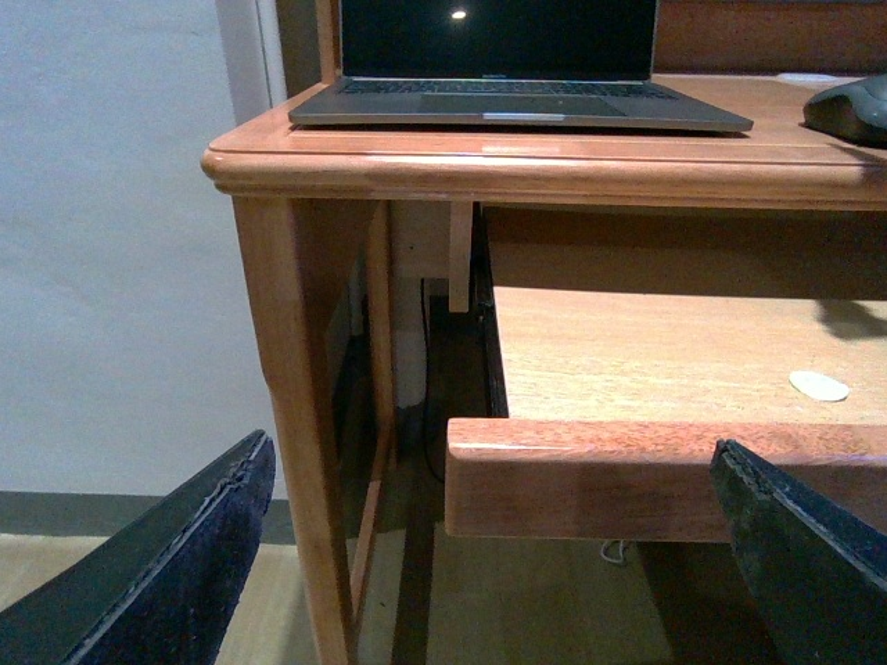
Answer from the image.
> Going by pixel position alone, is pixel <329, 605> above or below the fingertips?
below
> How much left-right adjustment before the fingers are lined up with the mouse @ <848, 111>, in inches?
10 right
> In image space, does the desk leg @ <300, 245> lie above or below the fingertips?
above
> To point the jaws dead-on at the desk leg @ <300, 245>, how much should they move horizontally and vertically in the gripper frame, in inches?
4 left; 2 down
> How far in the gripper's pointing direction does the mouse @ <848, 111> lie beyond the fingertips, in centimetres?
29
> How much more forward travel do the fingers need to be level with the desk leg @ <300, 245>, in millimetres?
247
